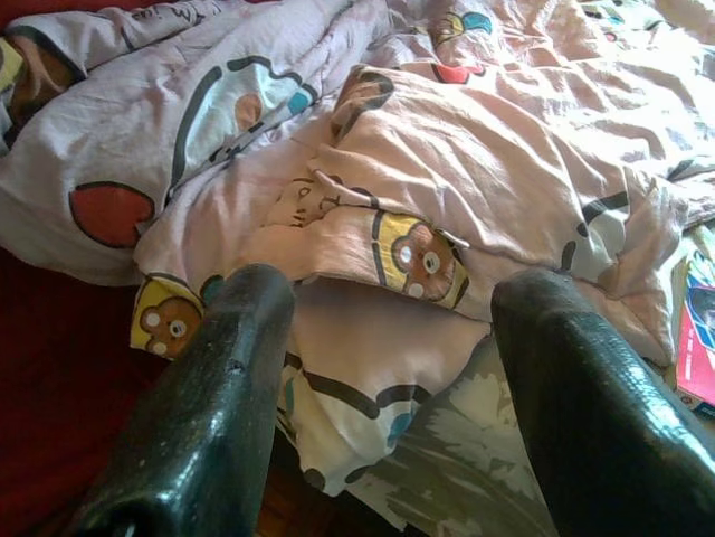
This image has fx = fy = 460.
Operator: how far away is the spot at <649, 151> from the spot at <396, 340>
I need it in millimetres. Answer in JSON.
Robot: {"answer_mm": 341}
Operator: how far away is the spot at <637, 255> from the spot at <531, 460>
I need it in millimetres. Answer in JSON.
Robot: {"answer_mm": 278}
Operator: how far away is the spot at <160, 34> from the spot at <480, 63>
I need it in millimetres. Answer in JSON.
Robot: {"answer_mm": 376}
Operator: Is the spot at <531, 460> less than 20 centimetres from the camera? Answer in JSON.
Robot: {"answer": true}
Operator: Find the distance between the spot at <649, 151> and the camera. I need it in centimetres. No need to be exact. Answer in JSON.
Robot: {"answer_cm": 43}
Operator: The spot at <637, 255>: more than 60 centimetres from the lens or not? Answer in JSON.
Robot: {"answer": false}
